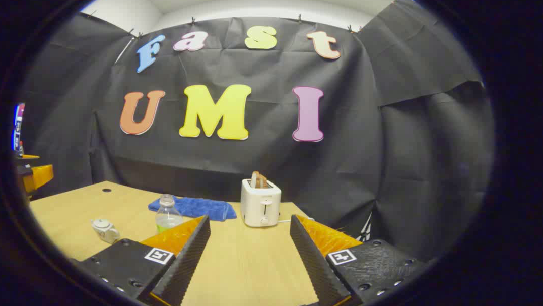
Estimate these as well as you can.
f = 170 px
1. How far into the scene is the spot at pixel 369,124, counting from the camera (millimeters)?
Roughly 708 millimeters.
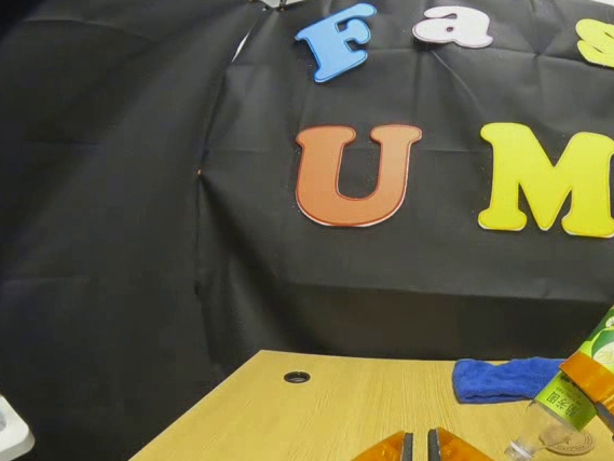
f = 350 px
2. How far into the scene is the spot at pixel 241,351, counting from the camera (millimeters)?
Roughly 842 millimeters.
